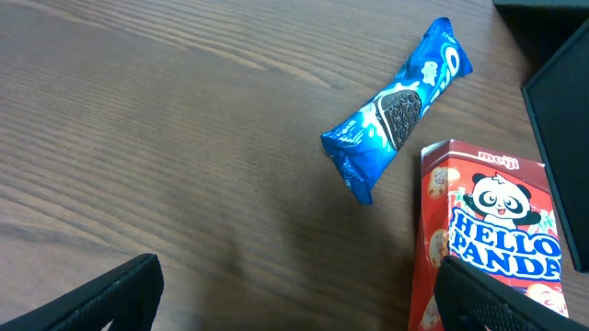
Estimate the left/right move needed to align the gripper with the blue packet at <363, 142>. Report lengths in centimetres.
=> 4.1 cm right
Along the gripper's forward direction, how far do the fingertips have left to the Hello Panda box at <488, 223> (centimetres)?
=> 5.7 cm
Is the Hello Panda box at <488, 223> left or right of the gripper, and by how much (centimetres)?
=> 10.2 cm right
